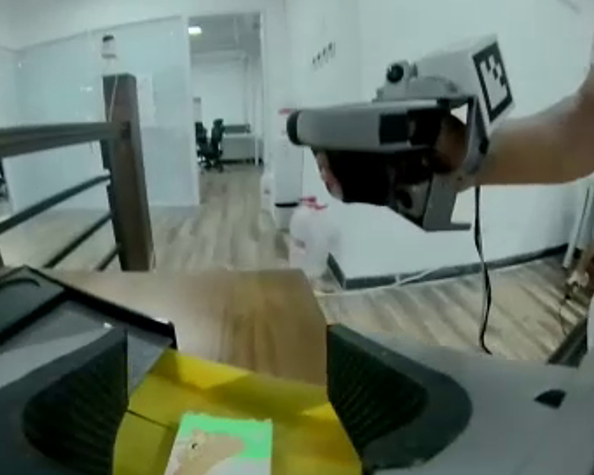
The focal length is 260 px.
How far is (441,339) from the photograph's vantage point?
1504 millimetres

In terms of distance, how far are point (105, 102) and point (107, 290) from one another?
50.00 inches

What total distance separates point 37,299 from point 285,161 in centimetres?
266.7

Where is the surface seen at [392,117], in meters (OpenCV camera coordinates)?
(0.059, -0.069, 0.148)

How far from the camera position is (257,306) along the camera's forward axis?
39.6 centimetres

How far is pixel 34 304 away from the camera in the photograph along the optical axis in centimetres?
18.8

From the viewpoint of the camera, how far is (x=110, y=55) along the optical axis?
904 mm

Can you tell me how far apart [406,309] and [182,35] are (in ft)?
12.87

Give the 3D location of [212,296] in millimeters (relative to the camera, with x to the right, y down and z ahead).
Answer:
(-130, 95, 401)

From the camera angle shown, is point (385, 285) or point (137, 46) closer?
point (385, 285)

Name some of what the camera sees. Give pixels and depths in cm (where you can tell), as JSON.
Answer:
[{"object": "dark tray", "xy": [2, 316], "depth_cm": 15.9}, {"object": "yellow open box", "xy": [313, 463]}]

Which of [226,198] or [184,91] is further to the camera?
[226,198]

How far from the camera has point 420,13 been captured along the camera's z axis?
4.358ft

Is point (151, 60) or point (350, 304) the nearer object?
point (350, 304)

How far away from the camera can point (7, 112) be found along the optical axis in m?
2.12

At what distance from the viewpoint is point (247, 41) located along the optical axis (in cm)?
348.4

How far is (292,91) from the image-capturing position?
3.01 m

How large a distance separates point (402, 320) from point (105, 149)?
1.93 meters
